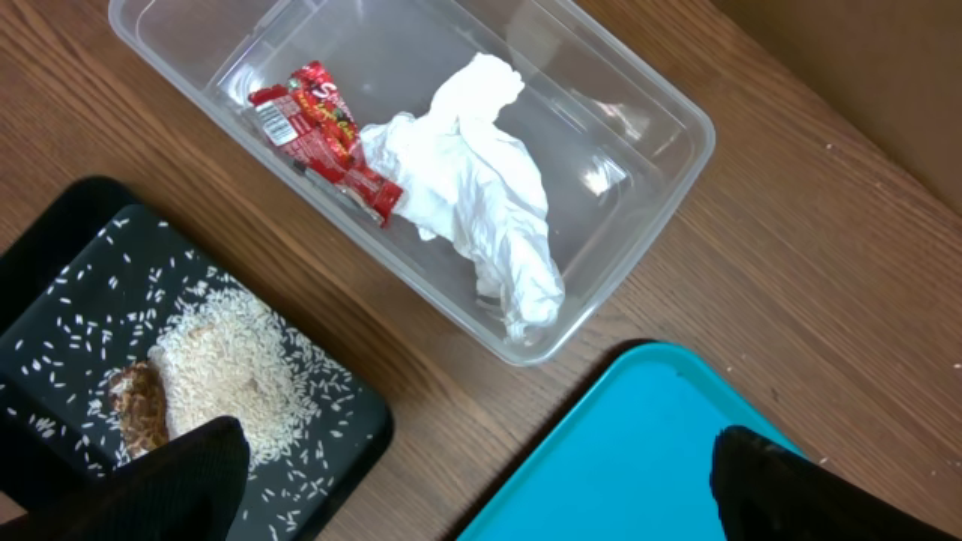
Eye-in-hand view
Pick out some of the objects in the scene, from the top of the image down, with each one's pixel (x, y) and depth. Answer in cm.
1. red candy wrapper: [307, 119]; 34.9 cm
2. clear plastic container: [617, 148]; 38.5 cm
3. white crumpled tissue: [465, 181]; 33.0 cm
4. black tray: [95, 281]; 34.6 cm
5. white rice pile: [226, 353]; 34.8 cm
6. brown food piece: [137, 394]; 32.5 cm
7. turquoise tray: [633, 459]; 36.8 cm

